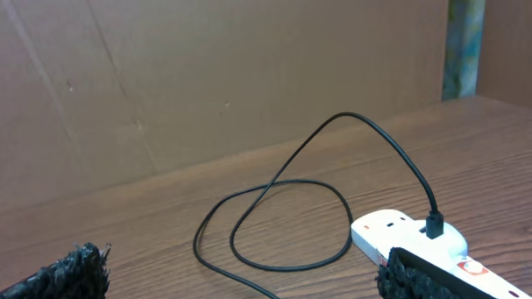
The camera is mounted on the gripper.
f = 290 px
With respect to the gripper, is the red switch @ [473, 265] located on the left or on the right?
Hmm, right.

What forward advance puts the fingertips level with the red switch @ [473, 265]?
The red switch @ [473, 265] is 0.114 m ahead.

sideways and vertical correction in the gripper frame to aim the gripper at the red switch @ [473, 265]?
Go 0.195 m to the right and 0.117 m down.

